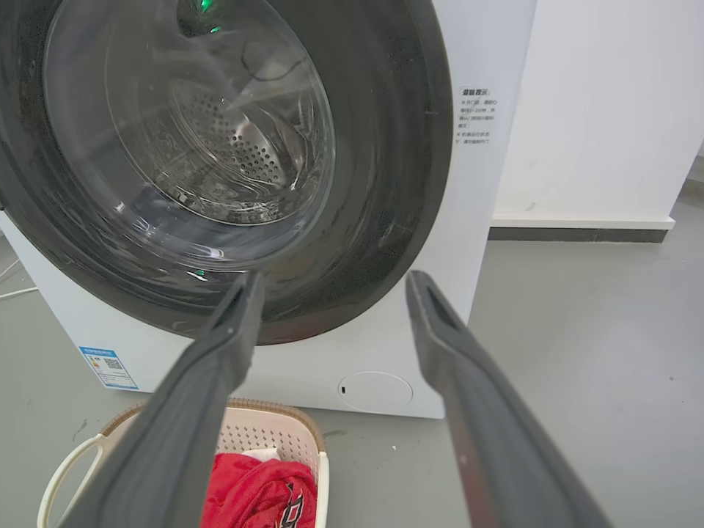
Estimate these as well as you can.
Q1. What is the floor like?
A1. Smooth and grey

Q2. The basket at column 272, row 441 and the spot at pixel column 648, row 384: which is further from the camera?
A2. spot at pixel column 648, row 384

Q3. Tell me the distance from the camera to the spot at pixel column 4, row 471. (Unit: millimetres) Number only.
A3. 558

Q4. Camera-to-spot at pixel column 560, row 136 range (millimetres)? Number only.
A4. 901

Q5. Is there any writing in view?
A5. Yes, there is

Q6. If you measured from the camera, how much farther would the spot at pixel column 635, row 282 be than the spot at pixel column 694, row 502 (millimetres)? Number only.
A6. 392

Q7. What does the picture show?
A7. Two dark gripper fingers reach toward a white front-loading washing machine, with a cream basket holding red fabric on the floor in front of it.

